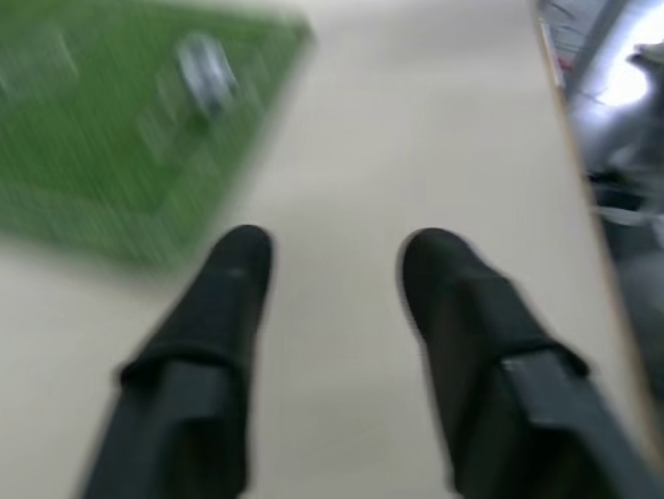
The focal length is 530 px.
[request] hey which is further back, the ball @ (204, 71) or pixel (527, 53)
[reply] pixel (527, 53)
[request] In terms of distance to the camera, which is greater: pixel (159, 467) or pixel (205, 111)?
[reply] pixel (205, 111)
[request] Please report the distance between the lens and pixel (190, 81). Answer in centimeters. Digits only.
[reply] 20.5
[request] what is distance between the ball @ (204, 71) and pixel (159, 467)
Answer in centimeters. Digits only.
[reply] 17.9
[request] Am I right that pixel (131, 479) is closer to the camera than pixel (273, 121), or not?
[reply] Yes
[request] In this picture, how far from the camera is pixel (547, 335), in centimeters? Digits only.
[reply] 7.7
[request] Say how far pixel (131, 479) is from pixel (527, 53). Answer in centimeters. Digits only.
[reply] 28.2
